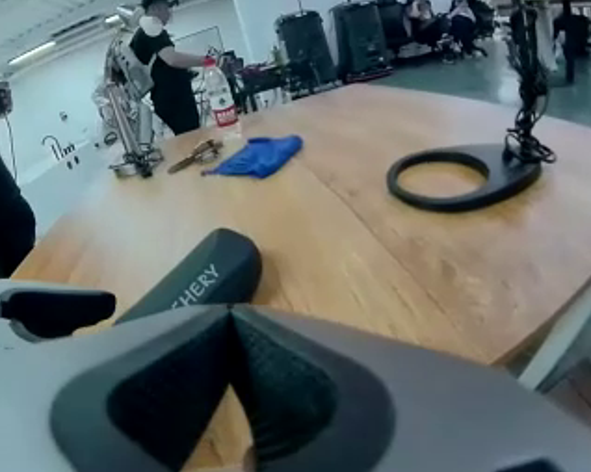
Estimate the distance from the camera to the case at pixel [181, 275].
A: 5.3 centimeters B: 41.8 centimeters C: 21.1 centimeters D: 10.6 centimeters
C
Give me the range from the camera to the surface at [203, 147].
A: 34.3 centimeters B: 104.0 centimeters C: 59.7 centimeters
C
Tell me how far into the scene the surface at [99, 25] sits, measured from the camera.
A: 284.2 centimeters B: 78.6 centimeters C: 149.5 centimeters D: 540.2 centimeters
A
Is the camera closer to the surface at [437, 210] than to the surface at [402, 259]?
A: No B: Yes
A
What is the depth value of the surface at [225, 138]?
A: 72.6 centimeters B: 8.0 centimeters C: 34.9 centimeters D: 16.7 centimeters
A
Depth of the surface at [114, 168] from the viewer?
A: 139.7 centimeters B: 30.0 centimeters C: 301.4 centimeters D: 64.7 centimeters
D
